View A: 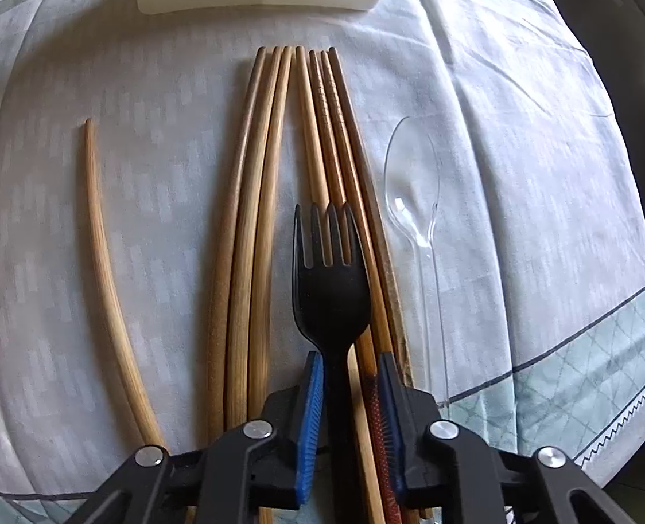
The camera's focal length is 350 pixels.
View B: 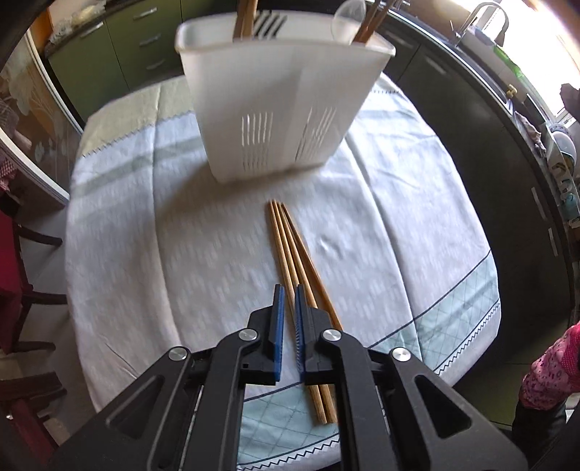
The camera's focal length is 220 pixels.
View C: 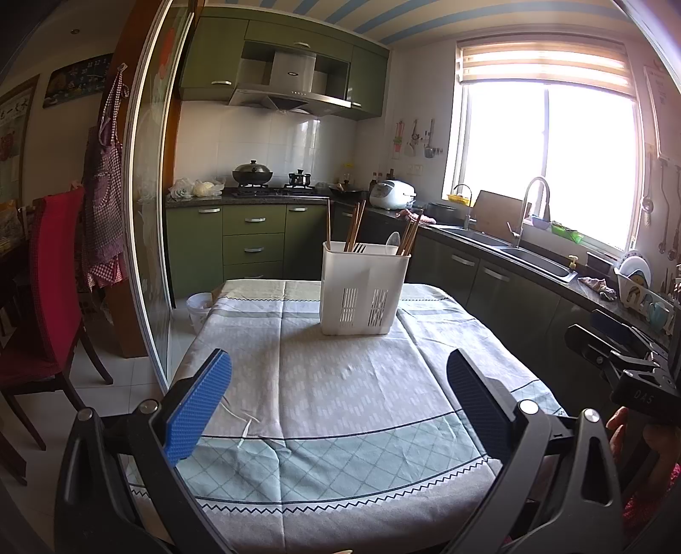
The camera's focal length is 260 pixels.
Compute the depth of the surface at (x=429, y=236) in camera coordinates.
124.6 cm
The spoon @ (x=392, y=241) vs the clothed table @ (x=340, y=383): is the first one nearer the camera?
No
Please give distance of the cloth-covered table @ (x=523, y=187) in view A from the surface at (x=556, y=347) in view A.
9.1 cm
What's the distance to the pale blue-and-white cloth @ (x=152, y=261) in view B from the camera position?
19.1 cm
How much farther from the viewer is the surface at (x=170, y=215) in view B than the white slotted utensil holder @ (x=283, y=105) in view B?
7.0 cm
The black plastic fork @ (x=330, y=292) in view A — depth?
12.2 cm
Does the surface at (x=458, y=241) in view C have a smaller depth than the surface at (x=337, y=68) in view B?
No
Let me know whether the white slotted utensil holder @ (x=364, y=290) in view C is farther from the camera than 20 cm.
Yes
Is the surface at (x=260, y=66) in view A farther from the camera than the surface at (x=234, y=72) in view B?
Yes
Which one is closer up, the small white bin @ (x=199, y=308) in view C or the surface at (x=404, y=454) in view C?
The surface at (x=404, y=454) in view C
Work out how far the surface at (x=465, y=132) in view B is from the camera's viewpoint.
54.2 cm
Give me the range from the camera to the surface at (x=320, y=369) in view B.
6.6 cm
